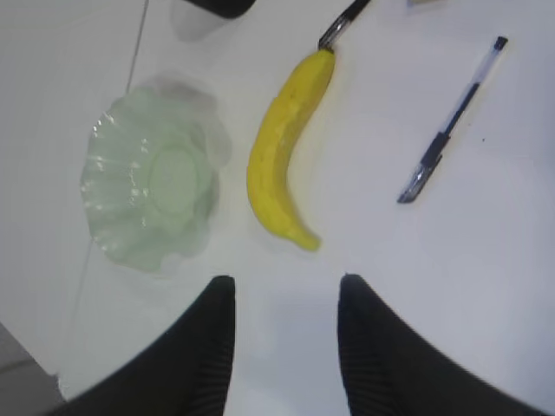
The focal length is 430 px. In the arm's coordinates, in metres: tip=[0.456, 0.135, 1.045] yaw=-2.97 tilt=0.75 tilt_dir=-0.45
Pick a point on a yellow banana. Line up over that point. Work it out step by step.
Yellow banana: at (282, 147)
Where the gripper would land: (493, 248)
Error right in the picture ~ -0.177 m
Error up in the picture ~ 0.090 m
Picture right, in the arm's axes = (cos(yaw), sin(yaw)) = (cos(-2.97), sin(-2.97)) = (-0.985, -0.171)
Picture up, in the arm's axes = (-sin(yaw), cos(yaw)) = (0.171, -0.985)
Move = error right * picture right + error up * picture up = -0.177 * (-0.985, -0.171) + 0.090 * (0.171, -0.985) = (0.190, -0.058) m
Target = tip + move = (0.456, 0.135) + (0.190, -0.058) = (0.646, 0.077) m
Length of the move = sqrt(0.190**2 + (-0.058)**2) = 0.199 m
Already lined up (within 0.02 m)? 0.199 >= 0.02, so no
